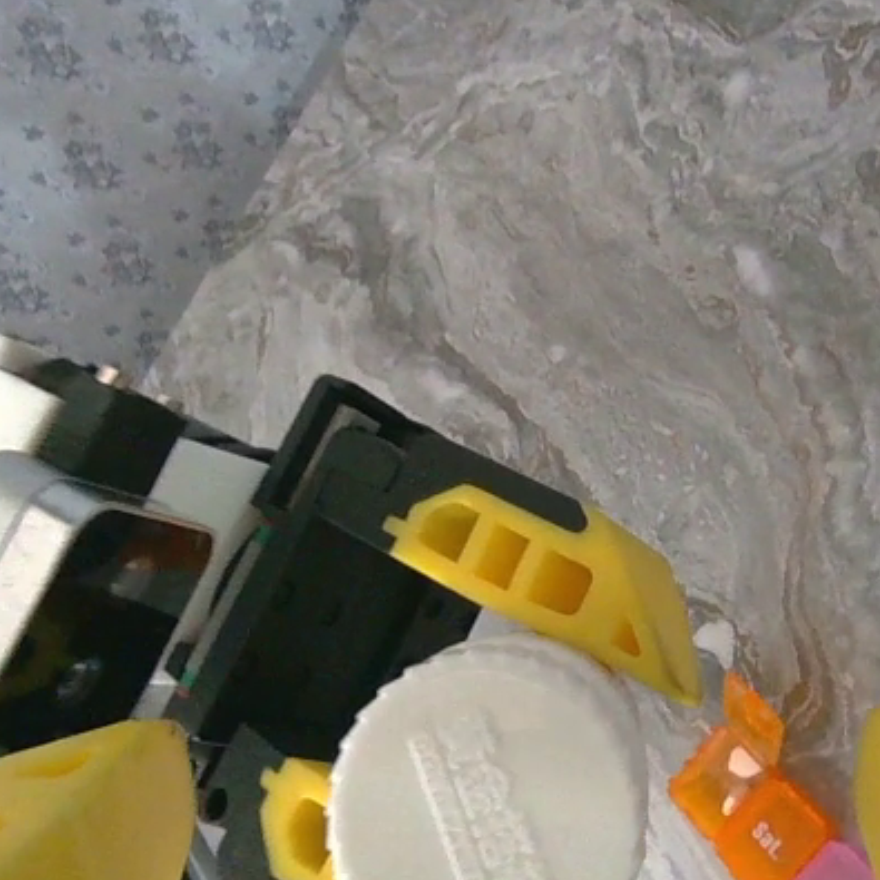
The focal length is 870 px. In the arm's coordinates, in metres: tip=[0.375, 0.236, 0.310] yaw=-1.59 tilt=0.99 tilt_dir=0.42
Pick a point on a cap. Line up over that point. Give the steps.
Cap: pixel (489, 812)
Where the gripper would land: (605, 759)
Offset right in the image ≈ -0.014 m
Offset up in the image ≈ -0.006 m
Image right, in the arm's axes = (cos(yaw), sin(yaw)) = (cos(-1.59), sin(-1.59)) = (-0.019, -1.000)
Image up, in the arm's axes = (-sin(yaw), cos(yaw)) = (1.000, -0.019)
Move = offset right * image right + offset up * image up = -0.014 * (-0.019, -1.000) + (-0.006) * (1.000, -0.019) = (-0.006, 0.014) m
New position = tip + move = (0.375, 0.236) + (-0.006, 0.014) = (0.369, 0.250) m
Length of the move = sqrt((-0.006)^2 + 0.014^2) = 0.015 m
Lined up already (within 0.02 m)? 0.015 < 0.02, so yes
